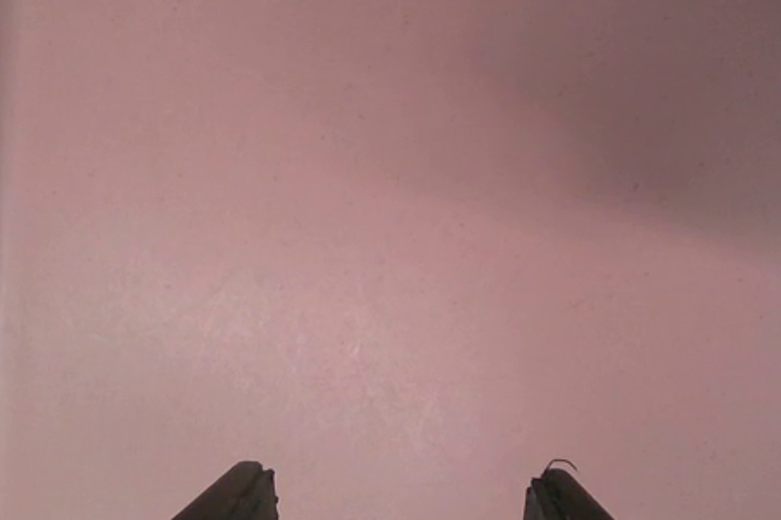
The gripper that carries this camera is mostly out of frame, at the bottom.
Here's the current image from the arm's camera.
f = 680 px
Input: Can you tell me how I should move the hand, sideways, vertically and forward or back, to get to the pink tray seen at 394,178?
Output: Left 3 millimeters; up 28 millimeters; forward 61 millimeters.
